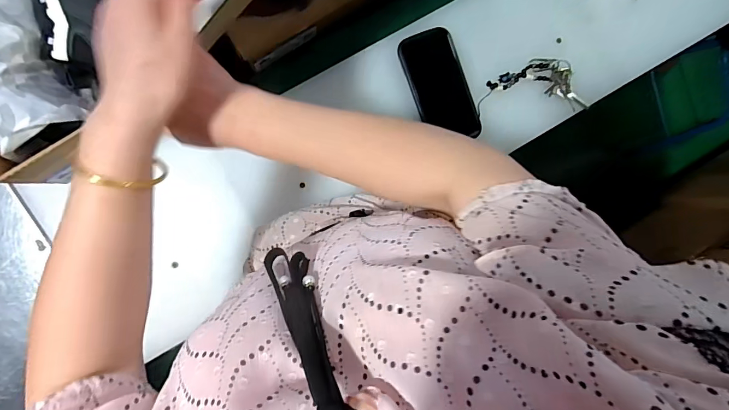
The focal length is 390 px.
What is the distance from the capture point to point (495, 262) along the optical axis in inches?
8.48

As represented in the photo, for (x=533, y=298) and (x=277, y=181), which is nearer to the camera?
(x=533, y=298)

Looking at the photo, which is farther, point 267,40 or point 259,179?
point 259,179

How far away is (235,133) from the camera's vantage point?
332 mm

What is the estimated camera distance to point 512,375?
182mm

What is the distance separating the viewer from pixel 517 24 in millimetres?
584

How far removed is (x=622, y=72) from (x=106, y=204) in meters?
0.701

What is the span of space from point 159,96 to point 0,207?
42.8 centimetres

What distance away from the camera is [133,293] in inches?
11.83

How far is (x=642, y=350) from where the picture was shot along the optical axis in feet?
0.553

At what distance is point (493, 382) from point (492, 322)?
0.032 meters

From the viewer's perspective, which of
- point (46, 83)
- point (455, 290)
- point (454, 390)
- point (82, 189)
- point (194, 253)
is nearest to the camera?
point (454, 390)

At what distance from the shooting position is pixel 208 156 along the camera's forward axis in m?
0.536

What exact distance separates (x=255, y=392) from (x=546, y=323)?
0.165m

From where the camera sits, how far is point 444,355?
20.1cm

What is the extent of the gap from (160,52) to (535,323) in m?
0.280

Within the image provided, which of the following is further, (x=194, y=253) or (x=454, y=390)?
(x=194, y=253)

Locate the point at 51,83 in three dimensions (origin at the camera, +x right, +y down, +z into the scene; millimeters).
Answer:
(-363, -140, 456)

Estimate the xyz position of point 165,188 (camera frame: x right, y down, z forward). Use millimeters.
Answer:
(-264, -21, 524)

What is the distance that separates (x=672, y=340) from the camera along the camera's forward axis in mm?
166

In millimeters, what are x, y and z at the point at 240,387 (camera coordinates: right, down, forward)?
(-72, 106, 229)

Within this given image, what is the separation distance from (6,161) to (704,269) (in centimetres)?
59.7

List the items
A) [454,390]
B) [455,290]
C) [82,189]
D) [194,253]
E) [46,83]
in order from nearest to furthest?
1. [454,390]
2. [455,290]
3. [82,189]
4. [46,83]
5. [194,253]
